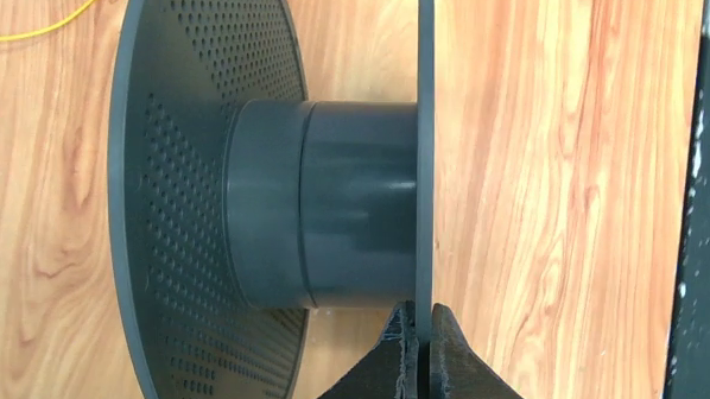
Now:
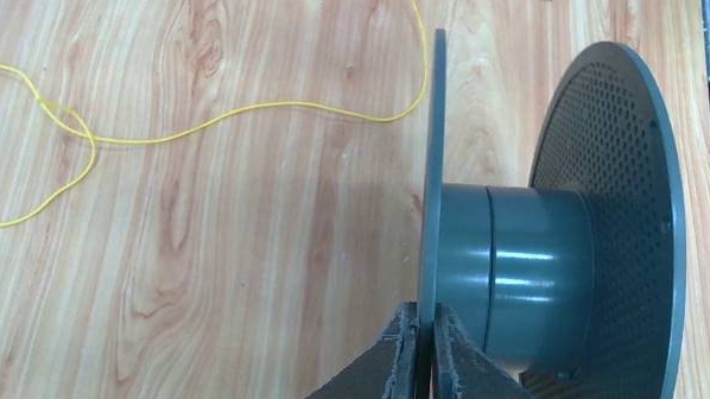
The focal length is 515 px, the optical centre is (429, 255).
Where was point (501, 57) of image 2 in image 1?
out of view
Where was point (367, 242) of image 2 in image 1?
hidden
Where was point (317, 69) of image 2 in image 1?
out of view
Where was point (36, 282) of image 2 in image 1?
out of view
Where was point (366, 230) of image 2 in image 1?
hidden
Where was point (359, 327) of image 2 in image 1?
hidden
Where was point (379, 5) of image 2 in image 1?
out of view
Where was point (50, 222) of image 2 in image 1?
out of view
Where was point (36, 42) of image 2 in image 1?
out of view
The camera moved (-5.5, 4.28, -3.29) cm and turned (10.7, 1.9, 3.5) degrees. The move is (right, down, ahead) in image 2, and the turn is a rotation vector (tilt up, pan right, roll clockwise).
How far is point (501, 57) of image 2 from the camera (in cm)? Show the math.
In image 1: out of view, so can't triangulate
Estimated depth ~ 37.1 cm
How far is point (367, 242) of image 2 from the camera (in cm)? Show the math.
In image 1: hidden, so can't triangulate
Estimated depth ~ 33.2 cm
